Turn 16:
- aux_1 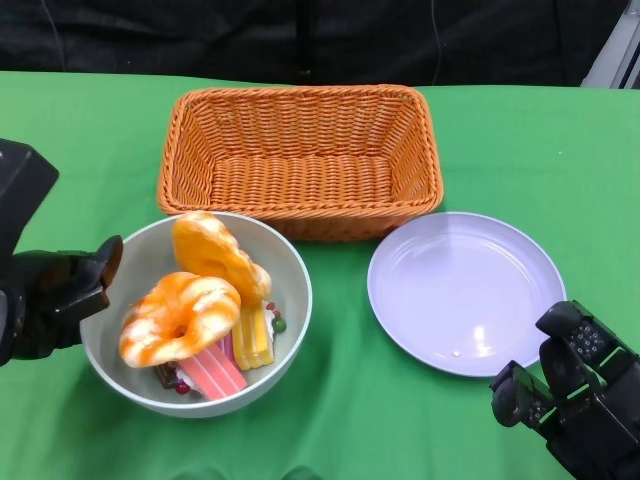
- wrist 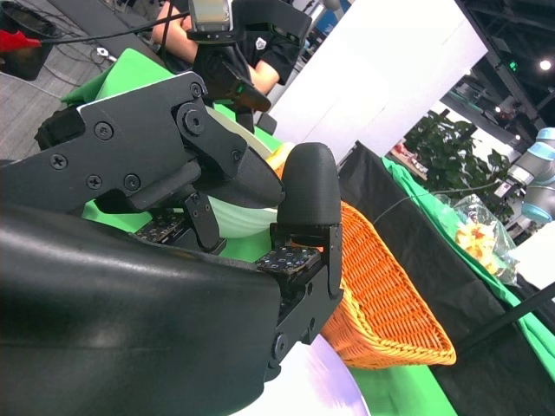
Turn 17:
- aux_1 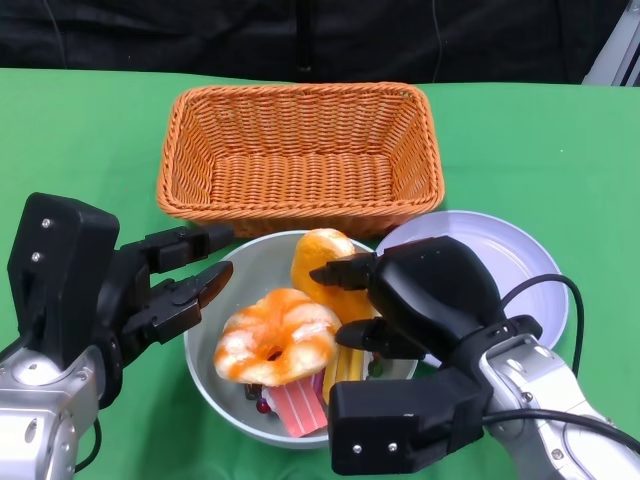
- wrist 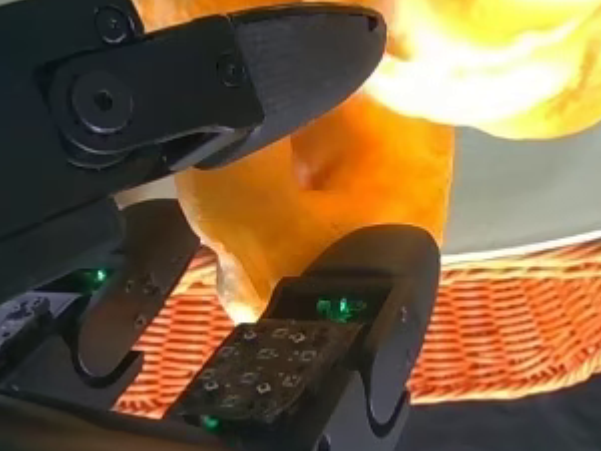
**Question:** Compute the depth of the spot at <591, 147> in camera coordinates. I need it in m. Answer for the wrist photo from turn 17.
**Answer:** 0.2 meters

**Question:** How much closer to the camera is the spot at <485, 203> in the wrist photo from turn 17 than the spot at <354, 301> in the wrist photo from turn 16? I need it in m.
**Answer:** 0.3 meters

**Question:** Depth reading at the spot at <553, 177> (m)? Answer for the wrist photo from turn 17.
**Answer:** 0.2 meters

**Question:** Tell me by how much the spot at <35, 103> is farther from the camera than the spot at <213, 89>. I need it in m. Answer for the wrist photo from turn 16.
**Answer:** 1.1 meters

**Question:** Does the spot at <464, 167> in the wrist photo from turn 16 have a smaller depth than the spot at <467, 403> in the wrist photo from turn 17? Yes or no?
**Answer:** No

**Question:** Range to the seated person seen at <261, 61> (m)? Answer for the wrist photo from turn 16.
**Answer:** 1.1 meters

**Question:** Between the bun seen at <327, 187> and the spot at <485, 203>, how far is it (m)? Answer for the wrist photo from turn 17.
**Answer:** 0.1 meters

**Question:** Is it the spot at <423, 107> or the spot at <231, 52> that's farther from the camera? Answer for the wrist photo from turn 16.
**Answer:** The spot at <423, 107>

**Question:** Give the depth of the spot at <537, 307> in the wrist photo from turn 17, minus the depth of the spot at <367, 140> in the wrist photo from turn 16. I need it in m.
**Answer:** -2.3 meters

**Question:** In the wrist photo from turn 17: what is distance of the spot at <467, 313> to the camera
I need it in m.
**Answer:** 0.4 meters

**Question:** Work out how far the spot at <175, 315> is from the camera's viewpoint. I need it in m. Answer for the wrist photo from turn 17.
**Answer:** 0.4 meters

